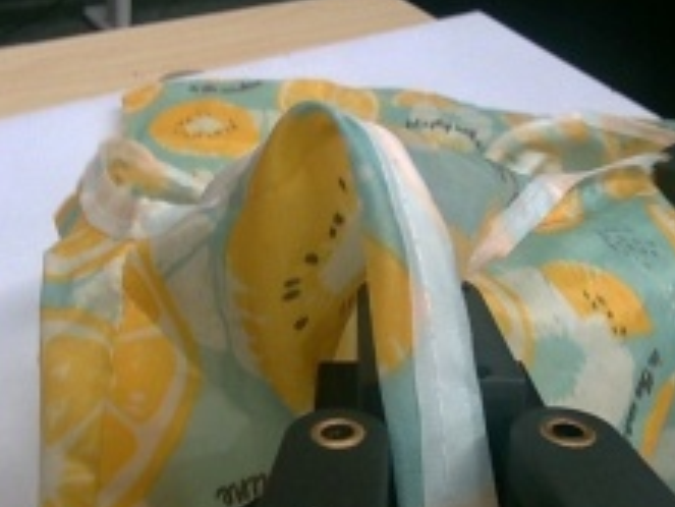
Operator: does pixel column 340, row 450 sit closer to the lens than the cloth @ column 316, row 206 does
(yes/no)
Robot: yes
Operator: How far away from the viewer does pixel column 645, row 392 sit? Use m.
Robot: Looks like 0.178 m.
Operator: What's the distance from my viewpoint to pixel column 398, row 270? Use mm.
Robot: About 91 mm from the camera.
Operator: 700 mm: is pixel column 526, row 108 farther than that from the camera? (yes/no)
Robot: no
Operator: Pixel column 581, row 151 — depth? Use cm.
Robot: That's 28.6 cm.
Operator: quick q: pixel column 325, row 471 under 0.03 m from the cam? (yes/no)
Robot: no
